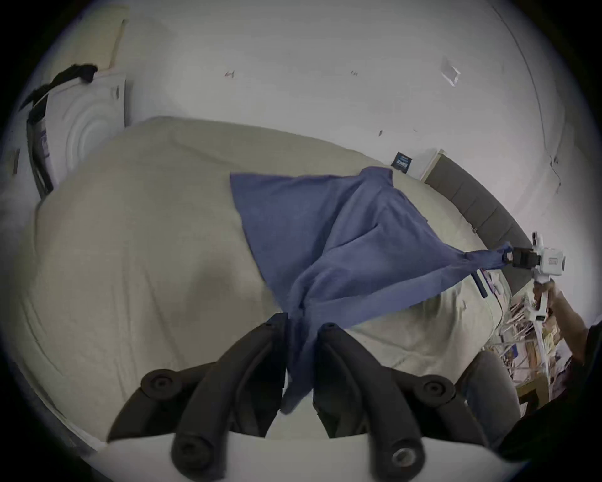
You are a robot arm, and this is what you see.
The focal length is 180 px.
**Question:** Say the depth of pixel column 229, row 146. I need it in centimetres. A rough figure will do.
**Answer:** Pixel column 229, row 146 sits about 47 centimetres away.

**Question:** Is distance camera to pixel column 252, row 244 smaller than 13 centimetres?
**Answer:** No.

**Question:** Where along the depth axis is pixel column 296, row 244, counting from the camera in centimetres? A rough figure will do.
**Answer:** Maybe 26 centimetres.

**Question:** What is the distance between the camera and pixel column 252, row 288 in centimetres? A rough figure will do.
**Answer:** 21 centimetres or so.

**Question:** How far does the camera sit from pixel column 446, row 150 in centimetres? A rough figure will do.
**Answer:** Pixel column 446, row 150 sits about 106 centimetres away.

